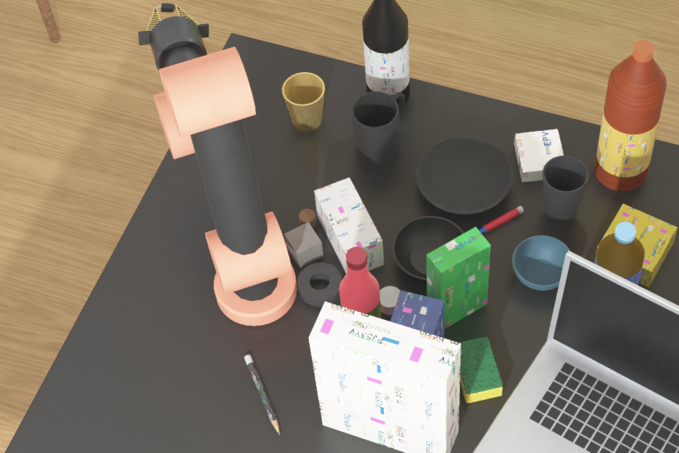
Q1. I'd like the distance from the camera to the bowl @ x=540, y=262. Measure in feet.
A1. 7.3

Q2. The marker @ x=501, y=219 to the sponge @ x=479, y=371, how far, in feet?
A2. 1.0

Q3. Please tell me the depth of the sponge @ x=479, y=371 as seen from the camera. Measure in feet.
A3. 6.8

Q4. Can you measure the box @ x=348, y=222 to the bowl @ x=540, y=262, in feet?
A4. 1.0

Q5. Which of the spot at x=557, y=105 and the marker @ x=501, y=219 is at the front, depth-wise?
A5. marker @ x=501, y=219

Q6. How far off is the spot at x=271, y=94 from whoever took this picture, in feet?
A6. 8.0

